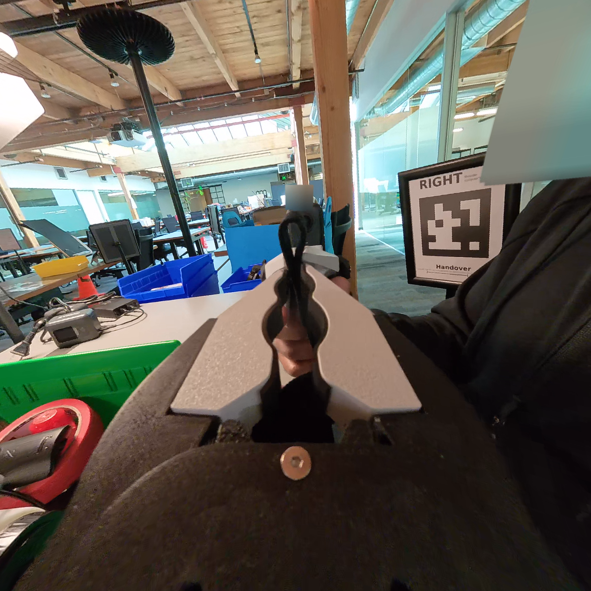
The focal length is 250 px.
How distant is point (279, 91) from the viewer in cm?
486.8

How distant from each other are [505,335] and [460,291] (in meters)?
0.162

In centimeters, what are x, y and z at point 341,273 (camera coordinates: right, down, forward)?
(4.4, -2.1, 24.0)

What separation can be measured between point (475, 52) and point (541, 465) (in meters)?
4.755

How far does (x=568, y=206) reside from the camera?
247mm

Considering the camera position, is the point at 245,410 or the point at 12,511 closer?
the point at 245,410

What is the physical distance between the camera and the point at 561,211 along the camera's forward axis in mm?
251

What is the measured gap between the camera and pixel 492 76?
3.623 m

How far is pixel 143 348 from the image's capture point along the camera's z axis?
27.4cm

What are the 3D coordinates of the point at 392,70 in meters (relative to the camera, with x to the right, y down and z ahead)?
(1.290, -2.986, 3.293)

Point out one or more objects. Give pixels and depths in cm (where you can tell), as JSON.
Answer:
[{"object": "framed marker sign", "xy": [454, 223], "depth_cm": 58.1}, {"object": "green bin", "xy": [80, 374], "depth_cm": 28.0}, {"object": "red tape roll", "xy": [90, 427], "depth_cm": 25.1}, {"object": "black cord", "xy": [292, 255]}]

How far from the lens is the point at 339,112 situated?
1.474 meters

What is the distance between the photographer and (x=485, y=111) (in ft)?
11.620

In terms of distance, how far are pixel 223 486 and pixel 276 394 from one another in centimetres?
3.5

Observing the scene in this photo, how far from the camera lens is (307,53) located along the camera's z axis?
414.7 centimetres

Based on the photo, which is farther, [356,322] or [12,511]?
[12,511]

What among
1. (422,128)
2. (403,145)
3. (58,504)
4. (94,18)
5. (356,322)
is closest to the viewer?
(356,322)

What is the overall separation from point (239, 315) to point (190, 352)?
2.3 centimetres
